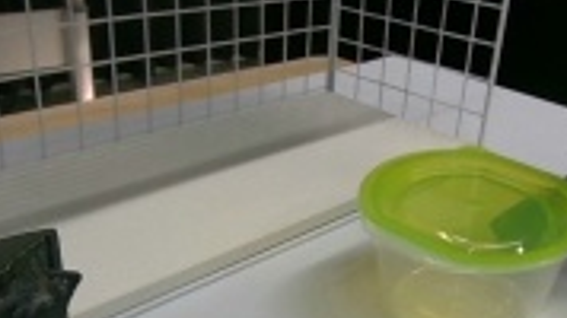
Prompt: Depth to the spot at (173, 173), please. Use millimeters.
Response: 433

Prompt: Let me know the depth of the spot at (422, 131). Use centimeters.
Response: 52.7

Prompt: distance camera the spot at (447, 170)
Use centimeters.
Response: 35.0

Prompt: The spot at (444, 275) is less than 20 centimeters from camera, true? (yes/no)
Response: No

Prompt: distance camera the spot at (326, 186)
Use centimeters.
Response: 43.1

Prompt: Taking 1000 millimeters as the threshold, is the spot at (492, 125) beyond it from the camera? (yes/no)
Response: No

